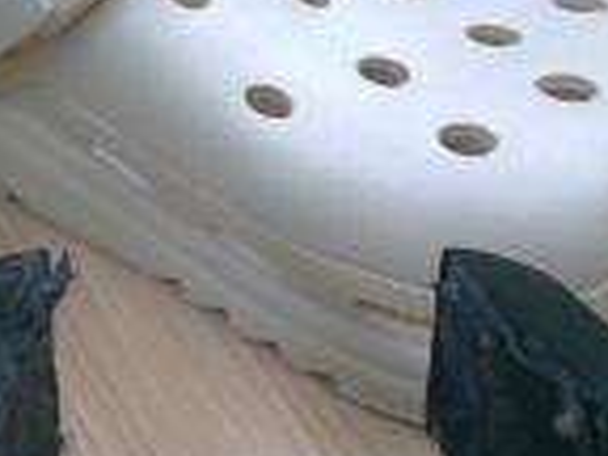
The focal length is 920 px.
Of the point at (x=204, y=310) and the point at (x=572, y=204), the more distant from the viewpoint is the point at (x=204, y=310).
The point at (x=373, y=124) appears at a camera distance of 16.4 cm.
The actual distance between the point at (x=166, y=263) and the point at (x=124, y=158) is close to 3.2 cm.
